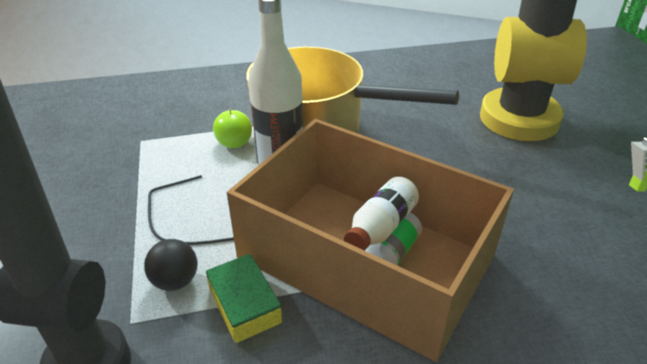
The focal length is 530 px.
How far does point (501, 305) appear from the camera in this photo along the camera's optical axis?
0.67 m

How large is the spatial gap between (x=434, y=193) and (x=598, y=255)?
0.25m

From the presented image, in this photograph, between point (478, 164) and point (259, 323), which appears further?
point (478, 164)

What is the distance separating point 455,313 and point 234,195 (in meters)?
0.30

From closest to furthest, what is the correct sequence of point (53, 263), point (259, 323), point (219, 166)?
point (53, 263) < point (259, 323) < point (219, 166)

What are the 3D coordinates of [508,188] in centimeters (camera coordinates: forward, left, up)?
(66.4, -23.3, -0.8)

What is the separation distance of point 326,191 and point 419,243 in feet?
0.58

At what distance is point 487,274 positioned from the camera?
712 millimetres

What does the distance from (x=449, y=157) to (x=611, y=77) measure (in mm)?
489

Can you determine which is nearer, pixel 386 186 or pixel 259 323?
pixel 259 323

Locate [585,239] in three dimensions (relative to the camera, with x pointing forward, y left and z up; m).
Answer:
(0.763, -0.377, -0.083)

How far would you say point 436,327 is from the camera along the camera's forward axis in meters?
0.57

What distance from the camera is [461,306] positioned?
24.45 inches

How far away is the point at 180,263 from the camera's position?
2.151 feet

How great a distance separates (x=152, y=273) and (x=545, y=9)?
0.71 m

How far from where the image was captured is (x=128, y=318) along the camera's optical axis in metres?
0.66

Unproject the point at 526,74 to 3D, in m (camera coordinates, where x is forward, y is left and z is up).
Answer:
(0.887, -0.341, 0.181)

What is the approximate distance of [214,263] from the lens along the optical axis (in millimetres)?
727

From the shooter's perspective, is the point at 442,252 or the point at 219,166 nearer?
the point at 442,252

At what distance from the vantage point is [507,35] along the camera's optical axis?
891mm

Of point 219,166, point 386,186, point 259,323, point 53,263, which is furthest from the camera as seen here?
point 219,166

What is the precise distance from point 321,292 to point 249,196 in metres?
0.16

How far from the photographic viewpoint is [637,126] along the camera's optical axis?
98.9 cm
